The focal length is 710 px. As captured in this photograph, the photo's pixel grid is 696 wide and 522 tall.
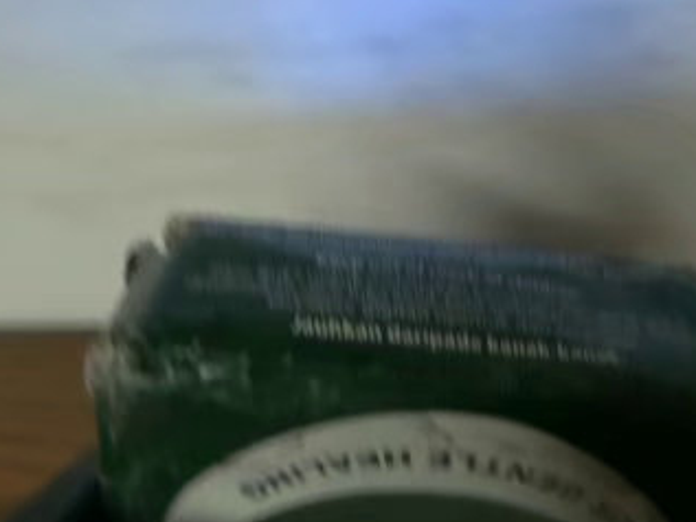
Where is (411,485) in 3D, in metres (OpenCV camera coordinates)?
(0.006, 0.020, 0.065)

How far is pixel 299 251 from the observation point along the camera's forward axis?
0.244ft

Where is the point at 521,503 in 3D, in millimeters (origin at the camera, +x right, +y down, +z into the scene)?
(16, 22, 65)

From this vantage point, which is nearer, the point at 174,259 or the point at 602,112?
the point at 174,259

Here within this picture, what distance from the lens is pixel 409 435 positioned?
63 mm

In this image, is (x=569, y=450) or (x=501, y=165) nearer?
(x=569, y=450)

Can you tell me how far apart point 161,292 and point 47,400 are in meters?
0.263

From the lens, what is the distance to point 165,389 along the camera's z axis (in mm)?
64

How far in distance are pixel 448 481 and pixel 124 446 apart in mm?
29

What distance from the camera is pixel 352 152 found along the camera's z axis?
0.624 feet

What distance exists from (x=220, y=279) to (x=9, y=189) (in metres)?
0.181

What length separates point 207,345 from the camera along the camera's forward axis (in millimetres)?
63

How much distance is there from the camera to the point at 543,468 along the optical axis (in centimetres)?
6.4

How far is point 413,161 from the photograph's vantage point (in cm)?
19.0

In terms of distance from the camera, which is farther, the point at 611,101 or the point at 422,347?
the point at 611,101

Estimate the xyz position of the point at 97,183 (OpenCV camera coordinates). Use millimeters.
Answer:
(-74, -23, 215)

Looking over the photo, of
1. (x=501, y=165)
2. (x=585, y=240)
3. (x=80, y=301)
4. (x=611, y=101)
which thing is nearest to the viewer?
(x=611, y=101)

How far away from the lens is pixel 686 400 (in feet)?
0.203

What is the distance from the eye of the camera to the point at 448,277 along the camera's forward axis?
0.238ft

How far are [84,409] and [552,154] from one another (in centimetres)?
21.4

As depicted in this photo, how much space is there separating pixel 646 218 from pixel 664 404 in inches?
5.89

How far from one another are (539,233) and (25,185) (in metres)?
0.156

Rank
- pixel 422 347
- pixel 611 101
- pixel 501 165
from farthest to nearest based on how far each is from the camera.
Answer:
pixel 501 165 > pixel 611 101 > pixel 422 347
